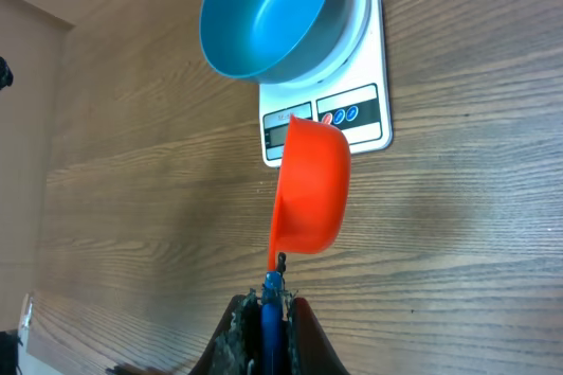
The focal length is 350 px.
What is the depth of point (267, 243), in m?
0.411
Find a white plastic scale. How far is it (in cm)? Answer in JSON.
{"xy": [337, 95], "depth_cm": 35.4}
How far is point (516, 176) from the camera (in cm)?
27.1
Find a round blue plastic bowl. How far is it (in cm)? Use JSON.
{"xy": [268, 37], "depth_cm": 39.9}
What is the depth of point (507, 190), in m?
0.273
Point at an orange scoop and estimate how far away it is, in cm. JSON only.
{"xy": [312, 186], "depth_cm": 14.1}
